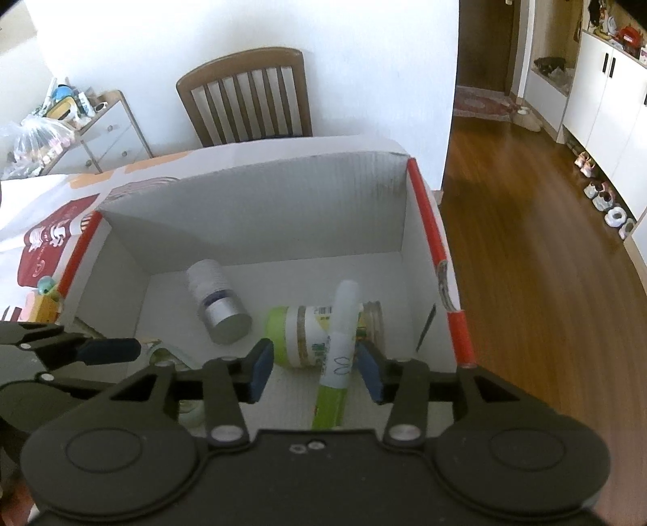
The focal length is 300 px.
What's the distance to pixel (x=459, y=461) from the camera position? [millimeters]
Around 45 mm.
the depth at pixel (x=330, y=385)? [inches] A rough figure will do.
Around 7 in.
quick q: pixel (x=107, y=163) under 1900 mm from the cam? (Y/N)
Y.
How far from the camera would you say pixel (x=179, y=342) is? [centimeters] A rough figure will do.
Around 26 cm.
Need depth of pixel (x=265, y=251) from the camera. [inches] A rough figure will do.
Around 11 in.
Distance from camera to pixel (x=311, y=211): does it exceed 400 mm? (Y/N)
N.
